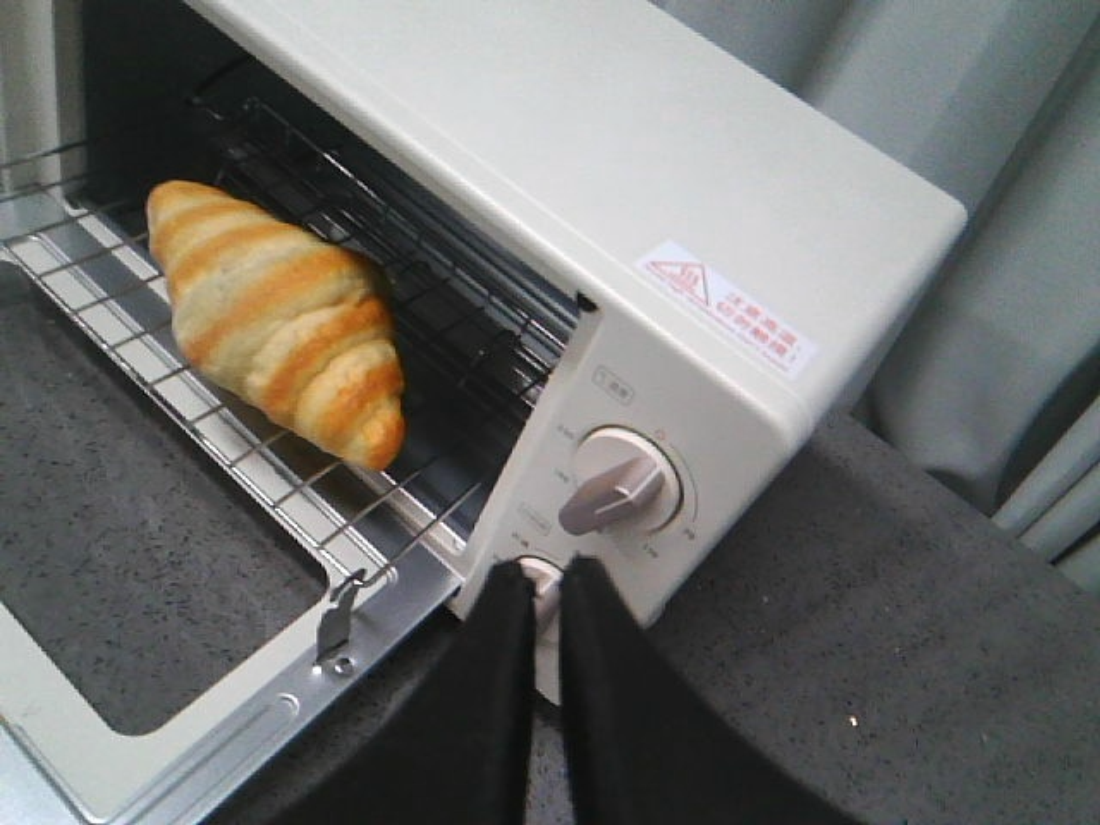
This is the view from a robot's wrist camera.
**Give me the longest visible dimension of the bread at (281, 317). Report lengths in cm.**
10.4 cm

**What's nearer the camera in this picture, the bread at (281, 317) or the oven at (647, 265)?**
The oven

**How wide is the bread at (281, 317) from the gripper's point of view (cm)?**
6.6 cm

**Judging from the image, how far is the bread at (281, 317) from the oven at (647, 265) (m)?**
0.139 m

